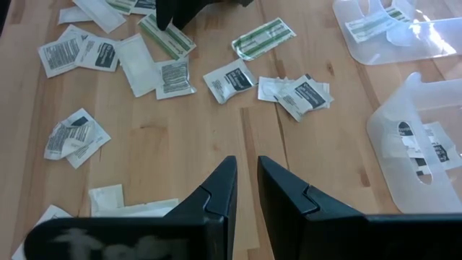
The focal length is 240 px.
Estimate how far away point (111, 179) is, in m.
0.258
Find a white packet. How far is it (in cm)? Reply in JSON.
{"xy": [232, 79], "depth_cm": 30.2}
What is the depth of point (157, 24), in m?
0.310
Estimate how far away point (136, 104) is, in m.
0.290
